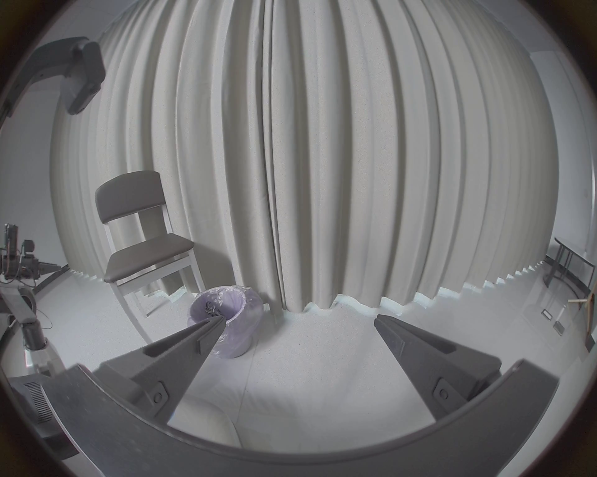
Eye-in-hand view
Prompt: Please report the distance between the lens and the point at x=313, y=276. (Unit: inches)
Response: I'd say 30.2 inches.

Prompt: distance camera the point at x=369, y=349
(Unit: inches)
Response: I'd say 22.2 inches.

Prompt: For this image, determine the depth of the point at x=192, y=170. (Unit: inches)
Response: About 23.0 inches from the camera.

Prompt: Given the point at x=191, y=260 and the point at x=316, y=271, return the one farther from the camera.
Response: the point at x=316, y=271

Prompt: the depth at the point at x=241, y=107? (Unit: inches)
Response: About 19.6 inches from the camera.

